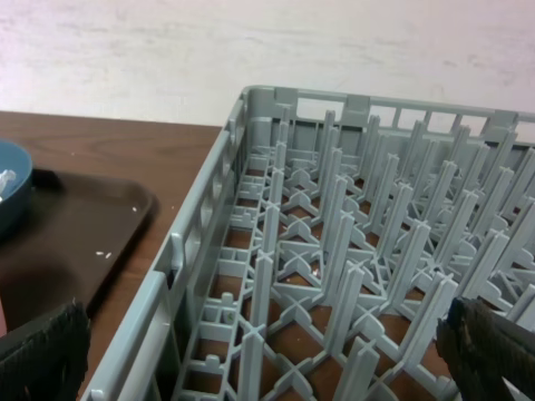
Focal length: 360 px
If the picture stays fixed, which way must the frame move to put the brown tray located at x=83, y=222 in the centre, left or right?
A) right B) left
B

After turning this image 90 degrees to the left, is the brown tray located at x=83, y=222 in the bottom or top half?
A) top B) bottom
B

